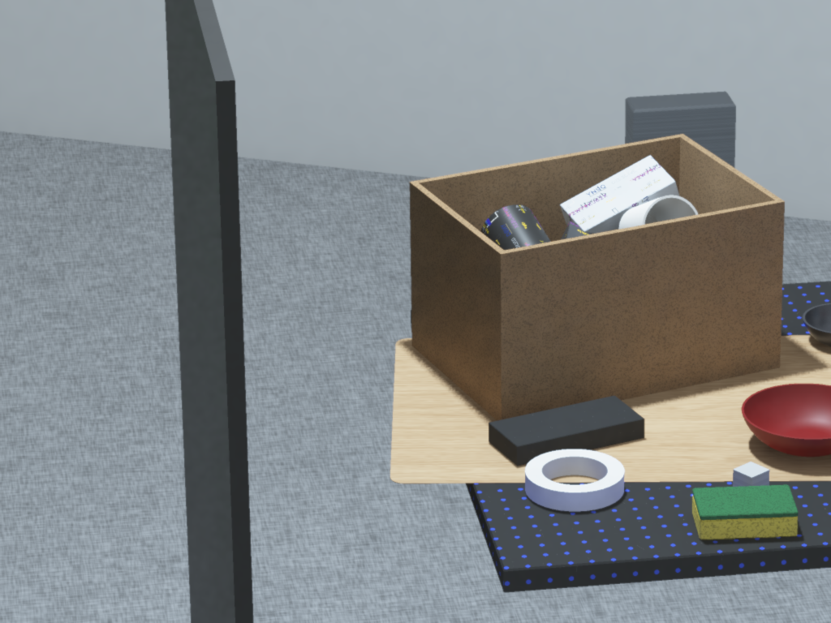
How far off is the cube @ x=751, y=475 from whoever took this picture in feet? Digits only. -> 13.6
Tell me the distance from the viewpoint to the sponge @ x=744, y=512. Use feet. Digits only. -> 13.4
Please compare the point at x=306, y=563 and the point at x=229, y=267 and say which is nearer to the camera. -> point at x=229, y=267
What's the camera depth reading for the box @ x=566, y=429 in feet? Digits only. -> 14.1
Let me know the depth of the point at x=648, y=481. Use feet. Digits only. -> 13.8
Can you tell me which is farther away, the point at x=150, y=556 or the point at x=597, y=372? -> point at x=150, y=556
